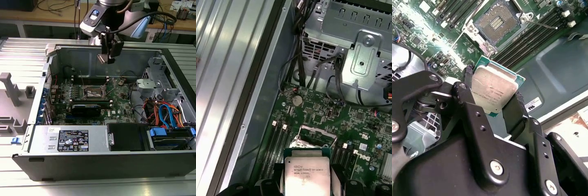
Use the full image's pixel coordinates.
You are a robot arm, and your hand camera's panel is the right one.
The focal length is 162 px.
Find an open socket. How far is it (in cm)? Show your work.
Position in the image: (497, 22)
Endpoints: (482, 8), (510, 40)
Span in the image = sqrt((510 - 482)^2 + (40 - 8)^2) = 43 px
Real span ≈ 6.8 cm
Depth = focal length * real span / span in the image = 162 * 6.8 / 43 = 25.6 cm
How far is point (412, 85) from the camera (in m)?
0.09
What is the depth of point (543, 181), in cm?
6.8
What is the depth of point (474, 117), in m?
0.08
